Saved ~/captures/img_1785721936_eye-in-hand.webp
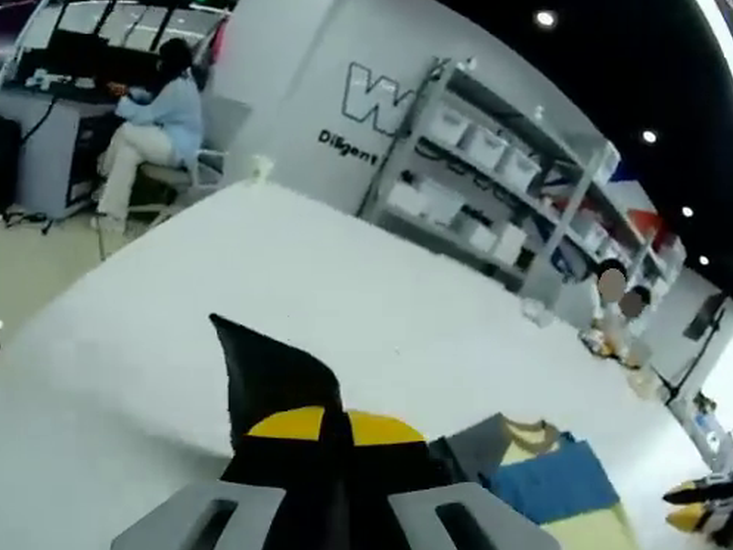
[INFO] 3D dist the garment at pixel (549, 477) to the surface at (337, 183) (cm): 251.1
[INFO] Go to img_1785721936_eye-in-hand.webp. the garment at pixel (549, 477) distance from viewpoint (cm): 30.0
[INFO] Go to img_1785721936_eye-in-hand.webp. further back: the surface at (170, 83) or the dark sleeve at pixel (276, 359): surface at (170, 83)
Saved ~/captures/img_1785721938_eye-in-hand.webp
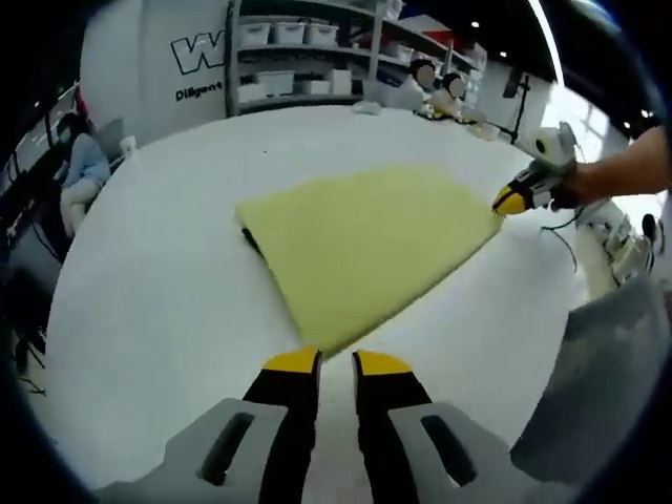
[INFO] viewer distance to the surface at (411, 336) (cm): 16.6
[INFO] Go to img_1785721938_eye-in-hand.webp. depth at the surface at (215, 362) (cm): 13.4
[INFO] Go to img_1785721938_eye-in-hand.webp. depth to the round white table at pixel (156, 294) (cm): 16.4
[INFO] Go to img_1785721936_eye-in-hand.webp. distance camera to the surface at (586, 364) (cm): 87.3
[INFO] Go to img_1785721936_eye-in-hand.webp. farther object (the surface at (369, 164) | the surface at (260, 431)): surface at (369, 164)
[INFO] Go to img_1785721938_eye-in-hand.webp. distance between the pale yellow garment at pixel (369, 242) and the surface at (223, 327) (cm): 16.4
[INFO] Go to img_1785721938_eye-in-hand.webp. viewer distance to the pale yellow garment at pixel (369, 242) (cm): 23.3
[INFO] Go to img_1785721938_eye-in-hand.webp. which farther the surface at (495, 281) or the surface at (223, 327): surface at (495, 281)
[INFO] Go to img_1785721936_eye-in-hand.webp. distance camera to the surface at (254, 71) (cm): 184.0
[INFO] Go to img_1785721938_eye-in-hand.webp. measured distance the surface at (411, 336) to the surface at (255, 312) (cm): 12.9
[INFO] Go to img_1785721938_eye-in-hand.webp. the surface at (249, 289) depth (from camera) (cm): 18.5
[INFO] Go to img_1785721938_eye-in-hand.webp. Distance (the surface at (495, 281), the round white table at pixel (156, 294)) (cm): 36.7
